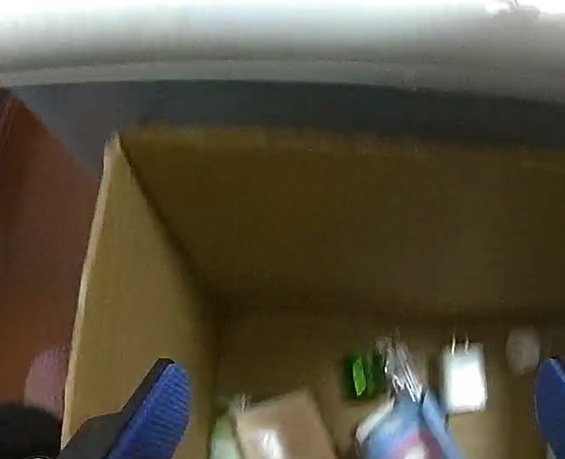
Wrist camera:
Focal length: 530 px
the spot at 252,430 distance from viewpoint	39 centimetres
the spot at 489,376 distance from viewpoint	43 centimetres
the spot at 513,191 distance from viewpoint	21 centimetres
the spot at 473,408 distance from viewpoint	41 centimetres
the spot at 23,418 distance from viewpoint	30 centimetres
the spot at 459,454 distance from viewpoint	38 centimetres
